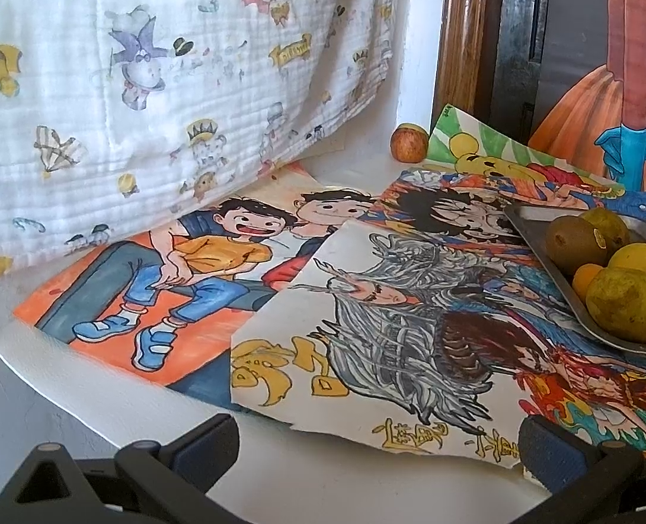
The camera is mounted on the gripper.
nearer item, point x=406, y=324 vs point x=471, y=88: point x=406, y=324
lens-to-point x=440, y=147 distance (mm): 748
point x=365, y=165 depth (mm): 664
